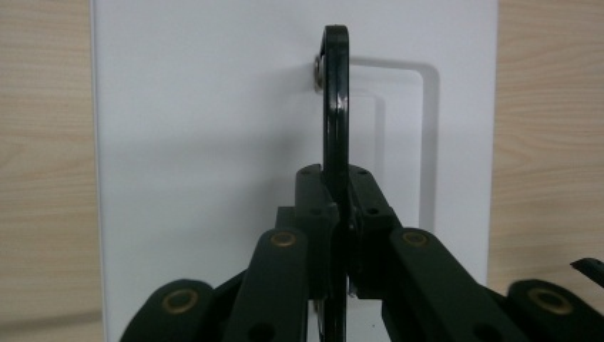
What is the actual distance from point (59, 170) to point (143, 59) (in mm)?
117

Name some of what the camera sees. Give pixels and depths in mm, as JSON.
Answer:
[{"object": "thin handle", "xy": [335, 100], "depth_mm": 92}, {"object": "white lid", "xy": [200, 143], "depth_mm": 240}]

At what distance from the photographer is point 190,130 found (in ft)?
0.779

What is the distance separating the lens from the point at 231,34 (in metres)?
0.235

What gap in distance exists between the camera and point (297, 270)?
6.4cm

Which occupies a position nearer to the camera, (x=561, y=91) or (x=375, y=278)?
(x=375, y=278)

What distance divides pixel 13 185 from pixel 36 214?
2.7 cm

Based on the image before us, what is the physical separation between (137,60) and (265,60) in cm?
9.4

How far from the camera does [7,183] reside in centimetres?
24.3

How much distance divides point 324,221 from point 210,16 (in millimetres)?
214

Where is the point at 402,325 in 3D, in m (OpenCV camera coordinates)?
(0.022, 0.034, 0.068)

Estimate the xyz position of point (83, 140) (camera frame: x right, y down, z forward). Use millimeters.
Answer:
(-179, -25, 250)

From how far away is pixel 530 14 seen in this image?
32.9 centimetres

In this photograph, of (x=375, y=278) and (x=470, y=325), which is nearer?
(x=470, y=325)

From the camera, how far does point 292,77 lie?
246 mm

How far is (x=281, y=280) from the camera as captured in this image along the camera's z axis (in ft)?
0.199

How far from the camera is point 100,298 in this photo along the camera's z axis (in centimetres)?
27.0

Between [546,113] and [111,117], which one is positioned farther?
[546,113]
